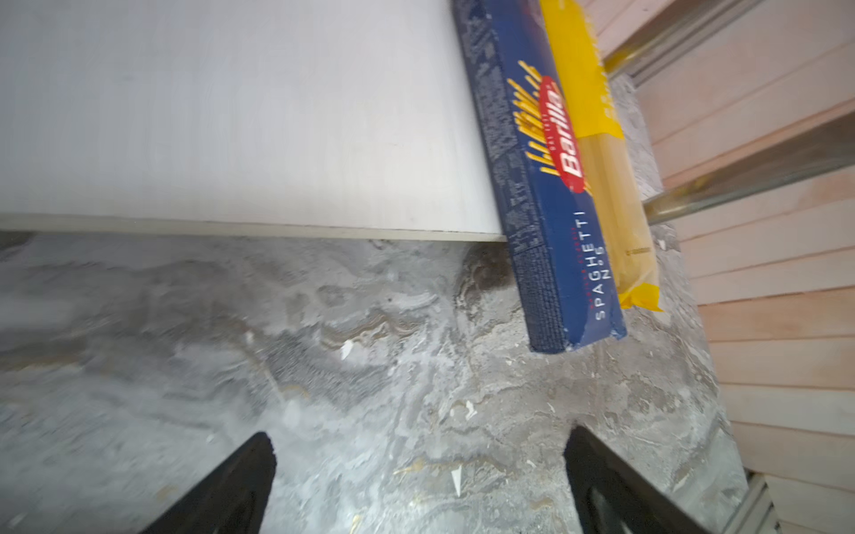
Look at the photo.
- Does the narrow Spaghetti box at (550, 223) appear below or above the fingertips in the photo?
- above
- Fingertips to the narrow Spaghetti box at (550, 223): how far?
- about 15.6 centimetres
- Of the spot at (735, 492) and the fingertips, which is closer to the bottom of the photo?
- the spot at (735, 492)
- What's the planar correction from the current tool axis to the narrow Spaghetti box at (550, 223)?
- right: 8.8 centimetres; up: 2.9 centimetres
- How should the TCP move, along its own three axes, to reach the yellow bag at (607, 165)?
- right: 16.8 centimetres; up: 5.1 centimetres; forward: 21.0 centimetres
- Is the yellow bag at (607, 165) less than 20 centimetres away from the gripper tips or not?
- no
